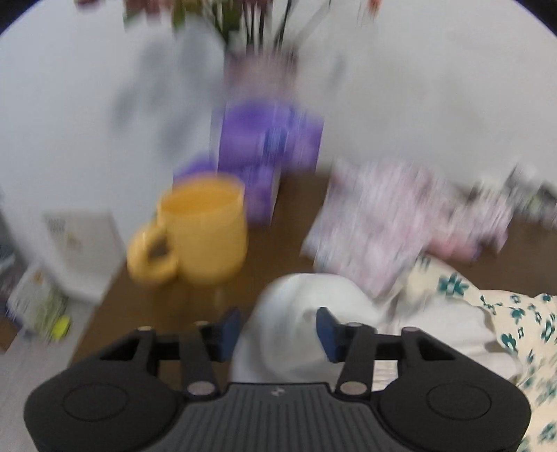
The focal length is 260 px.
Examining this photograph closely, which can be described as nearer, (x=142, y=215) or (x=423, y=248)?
(x=423, y=248)

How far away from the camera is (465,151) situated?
17.89 inches

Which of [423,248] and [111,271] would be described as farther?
[111,271]

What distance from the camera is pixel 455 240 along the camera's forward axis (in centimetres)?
34.4

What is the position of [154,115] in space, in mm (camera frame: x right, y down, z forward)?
(-278, -308, 473)

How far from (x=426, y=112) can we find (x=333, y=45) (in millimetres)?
235

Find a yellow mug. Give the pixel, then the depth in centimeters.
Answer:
(202, 233), 24.0 centimeters

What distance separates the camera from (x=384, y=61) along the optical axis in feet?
1.215

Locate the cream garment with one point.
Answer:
(303, 323)

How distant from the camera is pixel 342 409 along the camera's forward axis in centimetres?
5.2

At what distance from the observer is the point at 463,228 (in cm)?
37.2

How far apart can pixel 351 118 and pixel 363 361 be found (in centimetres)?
50.5

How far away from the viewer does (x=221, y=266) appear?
10.79 inches

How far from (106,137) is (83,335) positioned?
52.7 cm

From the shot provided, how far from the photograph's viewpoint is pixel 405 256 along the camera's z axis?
0.284 m

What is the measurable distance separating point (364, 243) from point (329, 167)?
0.925ft

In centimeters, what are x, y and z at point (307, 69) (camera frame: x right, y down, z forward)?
(5.6, -35.2, 40.2)

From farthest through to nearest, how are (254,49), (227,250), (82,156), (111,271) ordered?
(111,271) → (82,156) → (254,49) → (227,250)

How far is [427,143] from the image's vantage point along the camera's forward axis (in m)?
0.463
